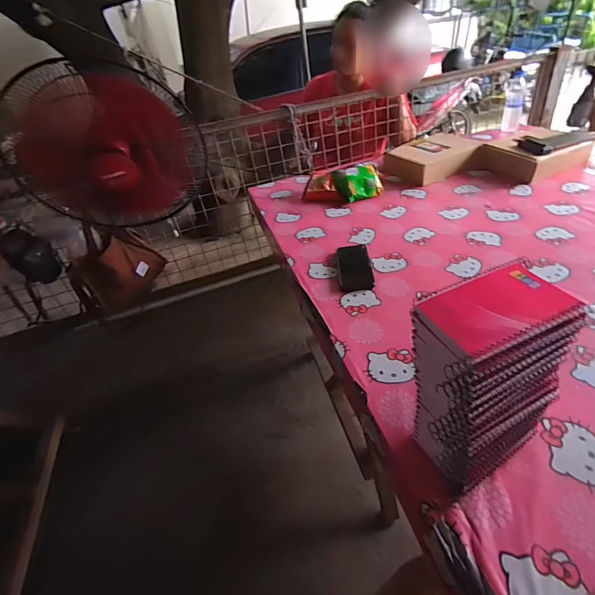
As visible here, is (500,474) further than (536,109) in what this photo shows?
No

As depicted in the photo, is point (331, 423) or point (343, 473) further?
point (331, 423)

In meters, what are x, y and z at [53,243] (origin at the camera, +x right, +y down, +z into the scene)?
(-0.817, -0.186, 1.255)

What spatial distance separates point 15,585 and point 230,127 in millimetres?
1552

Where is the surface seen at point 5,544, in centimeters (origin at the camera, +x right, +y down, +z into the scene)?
(-88.3, 74.8, 118.1)

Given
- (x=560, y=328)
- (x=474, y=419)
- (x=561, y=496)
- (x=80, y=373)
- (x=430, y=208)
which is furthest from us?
(x=80, y=373)

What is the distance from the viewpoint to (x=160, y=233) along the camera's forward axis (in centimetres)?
132.0

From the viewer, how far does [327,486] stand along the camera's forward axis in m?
1.39

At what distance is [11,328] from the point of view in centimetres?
155.8

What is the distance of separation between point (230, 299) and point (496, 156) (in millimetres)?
1281

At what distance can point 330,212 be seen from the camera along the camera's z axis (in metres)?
1.07

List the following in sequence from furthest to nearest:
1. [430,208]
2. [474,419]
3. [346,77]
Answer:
[346,77] > [430,208] > [474,419]

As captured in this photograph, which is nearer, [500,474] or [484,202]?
[500,474]

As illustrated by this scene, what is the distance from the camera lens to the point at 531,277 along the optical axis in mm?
343

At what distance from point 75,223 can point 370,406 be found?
1.12 meters

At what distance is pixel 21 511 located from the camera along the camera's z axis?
1.23m

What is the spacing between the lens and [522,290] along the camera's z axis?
0.34 meters

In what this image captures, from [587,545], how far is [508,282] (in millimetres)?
303

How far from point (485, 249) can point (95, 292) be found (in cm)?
122.6

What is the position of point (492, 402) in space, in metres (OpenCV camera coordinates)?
(0.191, 0.102, 0.338)

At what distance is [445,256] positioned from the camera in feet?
2.66

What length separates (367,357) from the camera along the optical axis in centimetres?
62.4

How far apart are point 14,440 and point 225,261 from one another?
921 mm
